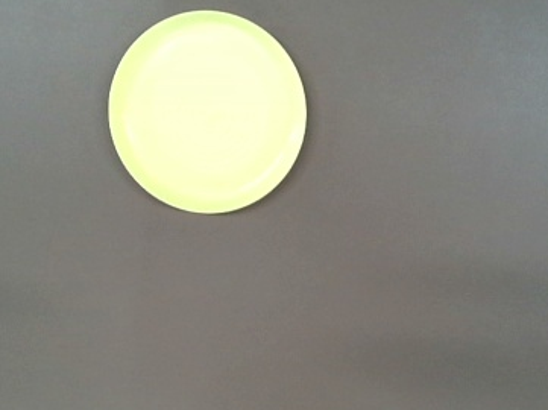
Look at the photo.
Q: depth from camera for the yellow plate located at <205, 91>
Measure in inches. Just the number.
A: 21.9
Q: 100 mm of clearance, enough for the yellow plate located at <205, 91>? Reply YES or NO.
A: NO
